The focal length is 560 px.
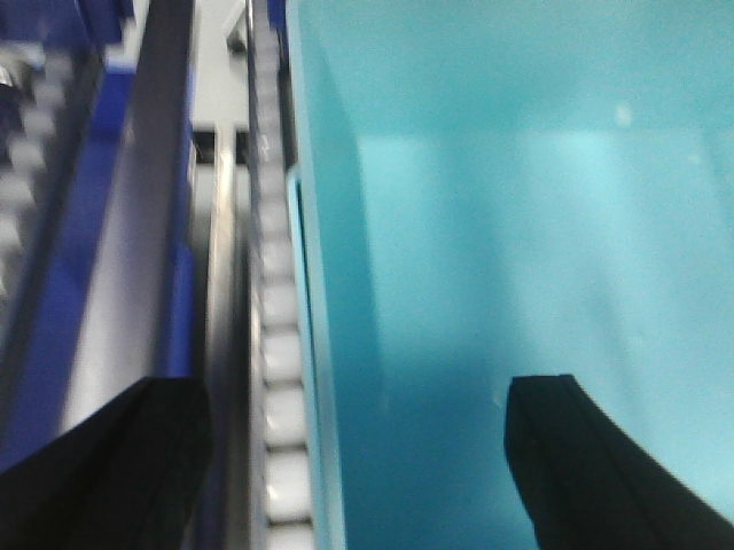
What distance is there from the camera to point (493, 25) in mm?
239

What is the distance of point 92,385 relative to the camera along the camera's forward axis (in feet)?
0.90

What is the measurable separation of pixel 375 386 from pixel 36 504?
210 mm

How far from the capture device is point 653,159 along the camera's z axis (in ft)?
1.02

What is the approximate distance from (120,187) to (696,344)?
332mm

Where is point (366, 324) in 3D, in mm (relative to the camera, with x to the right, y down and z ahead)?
(7, 37, 274)

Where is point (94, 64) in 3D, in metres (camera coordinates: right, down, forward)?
(-0.212, -0.152, 0.470)

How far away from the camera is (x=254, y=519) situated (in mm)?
266

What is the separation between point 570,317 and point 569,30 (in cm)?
13.1

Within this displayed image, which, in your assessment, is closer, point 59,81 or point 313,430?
point 313,430

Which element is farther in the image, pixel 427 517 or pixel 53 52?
pixel 53 52

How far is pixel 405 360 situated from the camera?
0.27 meters

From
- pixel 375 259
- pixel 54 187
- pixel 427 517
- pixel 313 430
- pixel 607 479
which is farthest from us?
pixel 54 187

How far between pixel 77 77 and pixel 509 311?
0.39 meters

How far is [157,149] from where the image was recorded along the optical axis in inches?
14.83

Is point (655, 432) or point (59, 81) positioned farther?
point (59, 81)

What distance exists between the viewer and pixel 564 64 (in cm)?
26.6

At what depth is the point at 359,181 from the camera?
0.988 feet

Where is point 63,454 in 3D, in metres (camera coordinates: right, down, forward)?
(-0.041, 0.030, 0.082)

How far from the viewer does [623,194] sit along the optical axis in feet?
0.99

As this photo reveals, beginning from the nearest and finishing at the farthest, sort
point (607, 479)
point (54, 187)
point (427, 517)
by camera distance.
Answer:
point (607, 479), point (427, 517), point (54, 187)

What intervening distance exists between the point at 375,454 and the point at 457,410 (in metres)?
0.04

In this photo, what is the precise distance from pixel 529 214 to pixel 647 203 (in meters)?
0.07
